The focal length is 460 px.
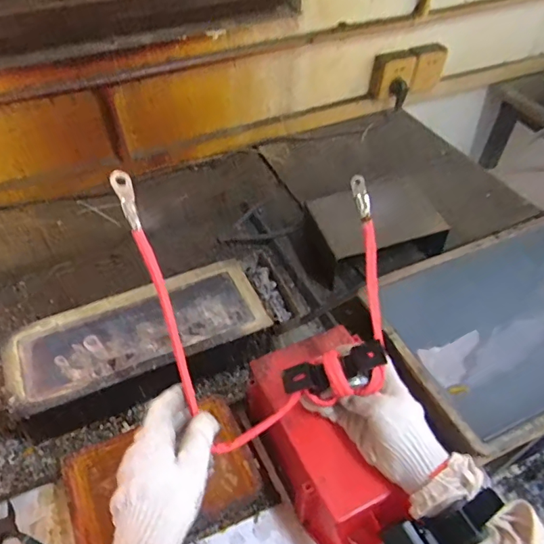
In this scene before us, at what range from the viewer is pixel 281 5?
3.211ft

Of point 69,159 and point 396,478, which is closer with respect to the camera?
point 396,478

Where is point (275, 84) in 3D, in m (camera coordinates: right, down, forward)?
(0.006, -0.410, 1.084)

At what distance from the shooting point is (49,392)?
55.1 cm

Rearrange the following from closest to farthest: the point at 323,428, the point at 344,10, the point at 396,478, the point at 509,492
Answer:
the point at 396,478
the point at 323,428
the point at 344,10
the point at 509,492

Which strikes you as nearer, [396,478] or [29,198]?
[396,478]

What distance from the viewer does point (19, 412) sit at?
528mm

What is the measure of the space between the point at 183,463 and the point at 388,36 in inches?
44.05

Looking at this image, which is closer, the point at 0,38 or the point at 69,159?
the point at 0,38

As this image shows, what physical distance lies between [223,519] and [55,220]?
67.8 cm

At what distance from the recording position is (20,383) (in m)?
0.558

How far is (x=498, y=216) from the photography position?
1.139 metres

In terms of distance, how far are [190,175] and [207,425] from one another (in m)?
0.734

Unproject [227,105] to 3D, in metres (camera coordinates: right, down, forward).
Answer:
(-0.098, -0.357, 1.060)

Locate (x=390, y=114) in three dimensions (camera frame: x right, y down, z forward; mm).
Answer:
(300, -392, 1229)

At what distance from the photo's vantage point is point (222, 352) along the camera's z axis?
623 millimetres

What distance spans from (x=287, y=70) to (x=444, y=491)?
37.01 inches

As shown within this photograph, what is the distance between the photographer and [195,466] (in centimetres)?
35.2

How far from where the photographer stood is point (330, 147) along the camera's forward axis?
114.5 cm

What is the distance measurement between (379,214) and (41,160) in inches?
26.99

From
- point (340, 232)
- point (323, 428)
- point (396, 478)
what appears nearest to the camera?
point (396, 478)

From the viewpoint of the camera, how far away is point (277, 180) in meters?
1.047

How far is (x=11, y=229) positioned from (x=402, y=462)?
2.768 feet
